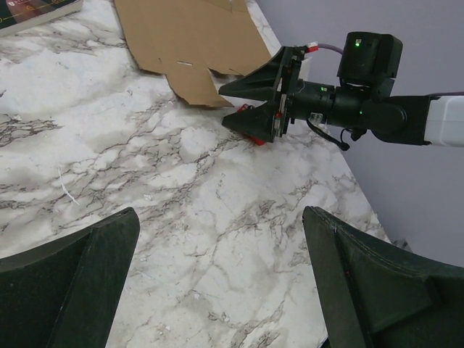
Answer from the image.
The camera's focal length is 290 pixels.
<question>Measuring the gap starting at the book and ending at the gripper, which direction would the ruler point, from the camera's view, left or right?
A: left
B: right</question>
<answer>B</answer>
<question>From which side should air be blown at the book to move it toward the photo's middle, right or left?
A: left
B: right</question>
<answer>A</answer>
